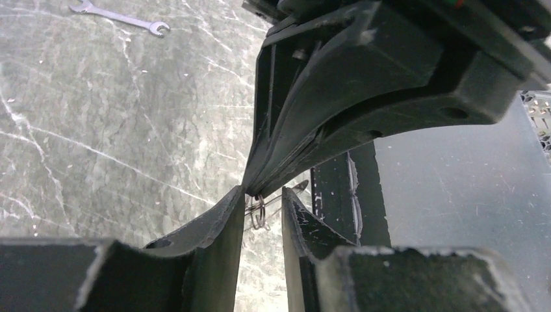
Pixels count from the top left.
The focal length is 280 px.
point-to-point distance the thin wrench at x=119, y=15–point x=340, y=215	51.7 cm.
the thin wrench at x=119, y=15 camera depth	50.1 cm.
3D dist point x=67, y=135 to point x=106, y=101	7.4 cm.
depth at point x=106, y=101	43.2 cm.
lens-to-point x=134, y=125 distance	42.6 cm.
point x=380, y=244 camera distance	42.1 cm.
